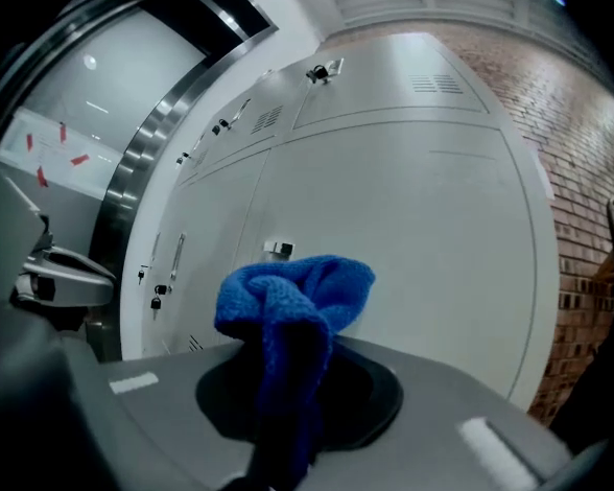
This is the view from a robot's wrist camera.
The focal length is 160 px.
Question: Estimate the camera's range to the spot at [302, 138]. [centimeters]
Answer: About 19.4 centimeters

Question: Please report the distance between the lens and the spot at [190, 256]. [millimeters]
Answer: About 261 millimeters

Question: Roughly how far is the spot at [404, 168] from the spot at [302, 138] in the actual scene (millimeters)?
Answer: About 142 millimeters

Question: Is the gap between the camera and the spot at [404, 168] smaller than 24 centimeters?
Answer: Yes

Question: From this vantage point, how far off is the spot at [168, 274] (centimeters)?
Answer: About 31.2 centimeters

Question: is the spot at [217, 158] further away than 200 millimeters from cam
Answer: Yes

